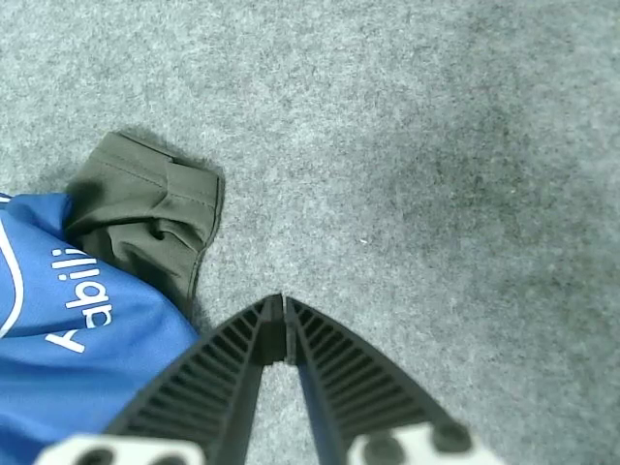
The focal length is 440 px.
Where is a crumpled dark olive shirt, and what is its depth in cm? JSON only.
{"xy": [145, 208], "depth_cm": 22.4}
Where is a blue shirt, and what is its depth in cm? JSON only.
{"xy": [67, 339], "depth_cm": 20.1}
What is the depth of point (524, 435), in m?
0.202
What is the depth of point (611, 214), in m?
0.200
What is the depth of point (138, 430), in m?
0.081
